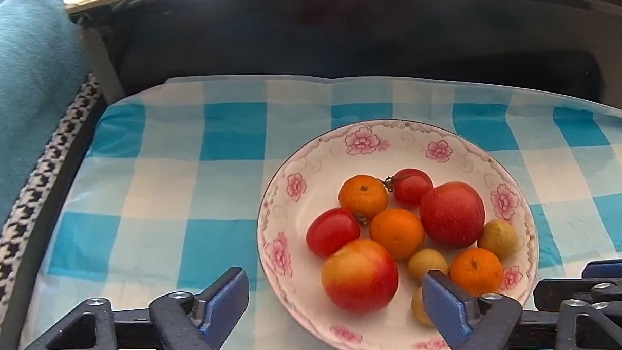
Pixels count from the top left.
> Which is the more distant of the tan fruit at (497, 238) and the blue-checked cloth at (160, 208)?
The blue-checked cloth.
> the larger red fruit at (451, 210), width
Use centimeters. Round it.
About 4 cm.
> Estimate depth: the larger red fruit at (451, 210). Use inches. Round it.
About 9 in.
